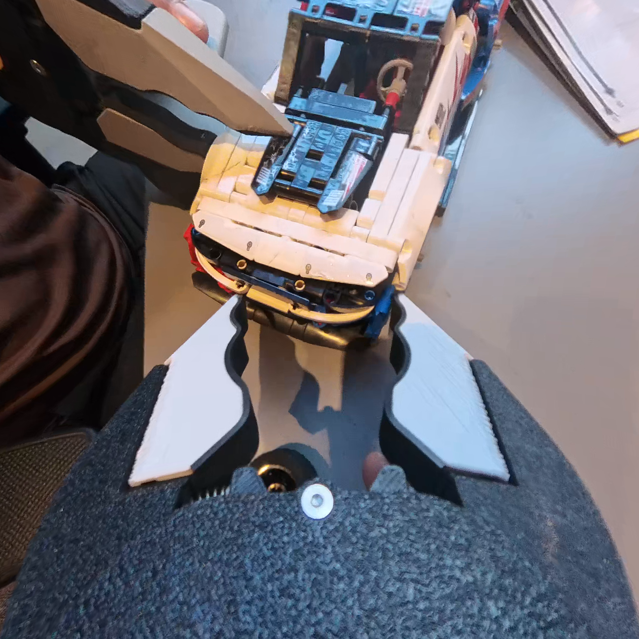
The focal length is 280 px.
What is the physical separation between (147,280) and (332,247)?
16.9 centimetres

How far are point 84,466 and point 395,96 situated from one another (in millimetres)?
185

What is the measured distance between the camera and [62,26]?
0.113 meters

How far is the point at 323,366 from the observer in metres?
0.168

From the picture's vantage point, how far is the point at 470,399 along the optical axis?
7.7cm

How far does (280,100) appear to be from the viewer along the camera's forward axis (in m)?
0.152

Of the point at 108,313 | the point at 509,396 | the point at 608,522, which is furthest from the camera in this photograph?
the point at 108,313

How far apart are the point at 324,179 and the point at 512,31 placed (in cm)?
21.4

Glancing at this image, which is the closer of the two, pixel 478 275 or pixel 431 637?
pixel 431 637

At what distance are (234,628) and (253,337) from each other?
0.153 meters

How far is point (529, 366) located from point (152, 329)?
240 mm

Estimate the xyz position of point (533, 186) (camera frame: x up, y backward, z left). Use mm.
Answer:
(80, -169, -129)

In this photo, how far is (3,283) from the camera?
0.245 meters

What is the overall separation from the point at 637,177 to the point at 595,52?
0.093 metres

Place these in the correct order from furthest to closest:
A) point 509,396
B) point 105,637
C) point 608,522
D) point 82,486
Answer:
point 608,522 → point 509,396 → point 82,486 → point 105,637

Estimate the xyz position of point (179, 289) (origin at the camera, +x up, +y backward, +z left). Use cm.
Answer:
(2.3, -21.0, 10.5)

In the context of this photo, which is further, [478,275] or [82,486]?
[478,275]

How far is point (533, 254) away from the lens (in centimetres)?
15.8

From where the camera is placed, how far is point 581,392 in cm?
13.4

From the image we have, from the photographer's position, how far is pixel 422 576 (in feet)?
0.139

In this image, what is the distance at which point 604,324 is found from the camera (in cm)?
14.0

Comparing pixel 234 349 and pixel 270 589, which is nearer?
pixel 270 589

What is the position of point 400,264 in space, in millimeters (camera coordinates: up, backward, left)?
(25, -129, -37)
